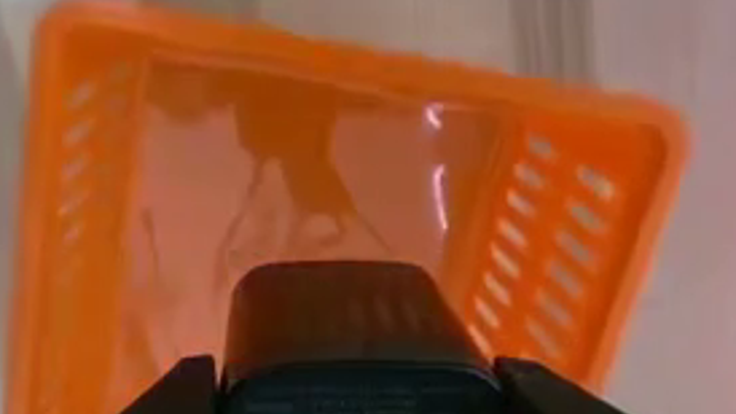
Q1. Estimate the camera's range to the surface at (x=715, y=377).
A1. I'd say 24.1 cm.

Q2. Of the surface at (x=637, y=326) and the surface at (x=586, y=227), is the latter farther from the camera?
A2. nope

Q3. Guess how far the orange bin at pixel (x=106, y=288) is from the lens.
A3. Maybe 20.0 cm.

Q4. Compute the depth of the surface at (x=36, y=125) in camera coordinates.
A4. Roughly 14.0 cm from the viewpoint.

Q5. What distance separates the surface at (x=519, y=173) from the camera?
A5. Roughly 20.0 cm from the viewpoint.

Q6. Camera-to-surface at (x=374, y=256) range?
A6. Around 21.6 cm.

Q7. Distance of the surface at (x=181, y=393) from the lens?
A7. Looks like 9.1 cm.

